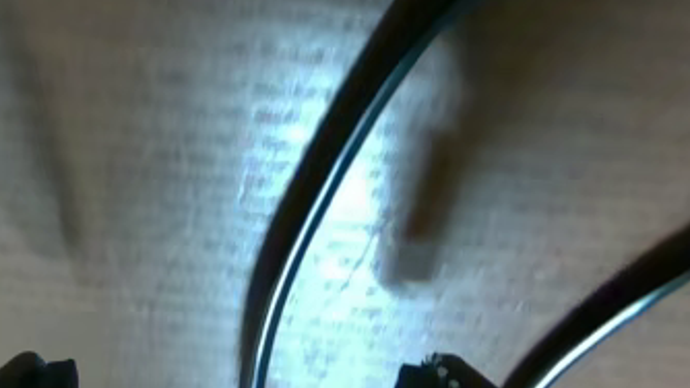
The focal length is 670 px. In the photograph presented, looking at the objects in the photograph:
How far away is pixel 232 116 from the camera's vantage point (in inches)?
3.34

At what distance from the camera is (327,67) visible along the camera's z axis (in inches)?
3.20

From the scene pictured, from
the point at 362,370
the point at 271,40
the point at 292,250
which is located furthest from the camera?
the point at 362,370

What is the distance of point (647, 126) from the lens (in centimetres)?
9.0

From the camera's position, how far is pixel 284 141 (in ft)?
0.288

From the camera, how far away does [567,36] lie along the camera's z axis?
0.081 meters

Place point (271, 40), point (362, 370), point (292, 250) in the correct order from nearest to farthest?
point (271, 40)
point (292, 250)
point (362, 370)

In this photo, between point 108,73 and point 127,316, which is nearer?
point 108,73

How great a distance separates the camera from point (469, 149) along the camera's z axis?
91 millimetres

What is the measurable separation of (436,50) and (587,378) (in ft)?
0.231

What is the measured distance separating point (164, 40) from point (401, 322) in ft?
0.197

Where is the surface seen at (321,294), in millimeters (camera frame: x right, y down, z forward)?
(-4, 16, 107)

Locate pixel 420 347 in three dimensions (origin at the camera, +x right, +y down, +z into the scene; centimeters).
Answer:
(1.2, 2.5, 11.6)

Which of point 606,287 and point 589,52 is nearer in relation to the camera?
point 589,52

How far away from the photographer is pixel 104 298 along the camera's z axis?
0.105 m

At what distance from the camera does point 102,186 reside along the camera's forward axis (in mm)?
91

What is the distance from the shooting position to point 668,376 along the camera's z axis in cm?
12.4

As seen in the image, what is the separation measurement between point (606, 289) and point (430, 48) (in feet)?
0.168

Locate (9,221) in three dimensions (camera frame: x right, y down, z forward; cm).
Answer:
(-5.0, 0.4, 9.4)

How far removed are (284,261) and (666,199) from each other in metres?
0.053

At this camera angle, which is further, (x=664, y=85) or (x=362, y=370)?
(x=362, y=370)

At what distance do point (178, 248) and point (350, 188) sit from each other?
0.090 feet
